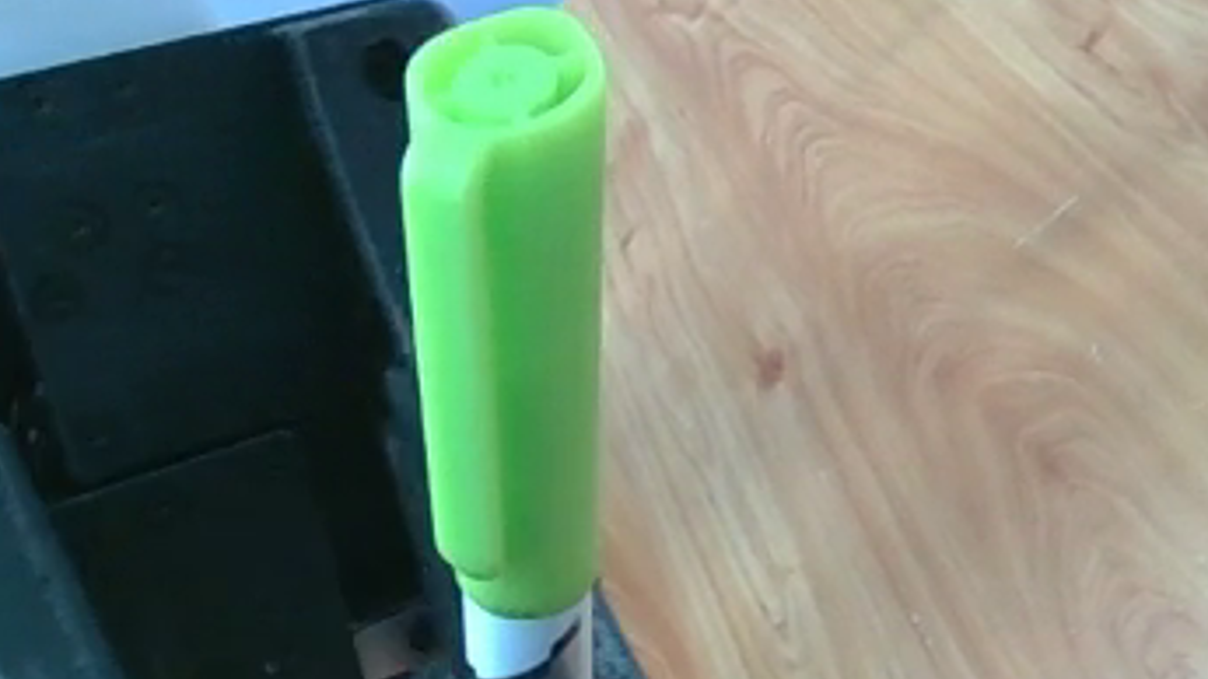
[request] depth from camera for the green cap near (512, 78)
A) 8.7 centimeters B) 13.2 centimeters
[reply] A)
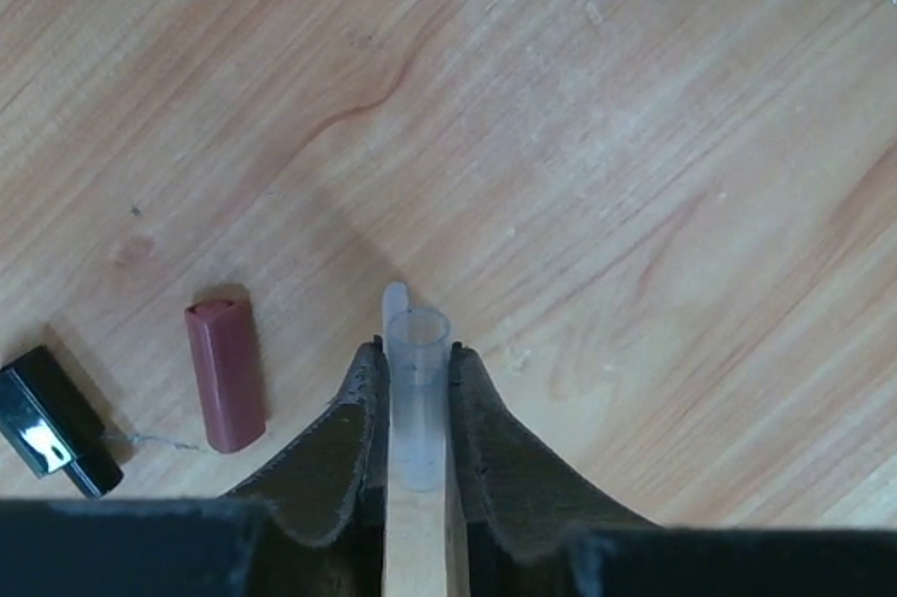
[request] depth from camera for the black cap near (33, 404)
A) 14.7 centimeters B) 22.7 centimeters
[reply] A)
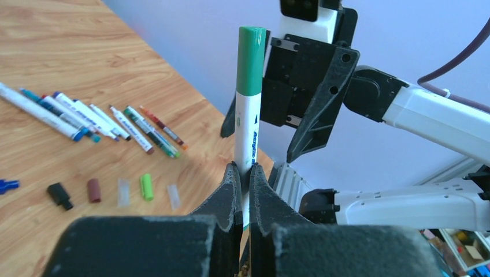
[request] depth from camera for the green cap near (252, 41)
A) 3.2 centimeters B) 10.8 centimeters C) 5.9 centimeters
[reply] B)
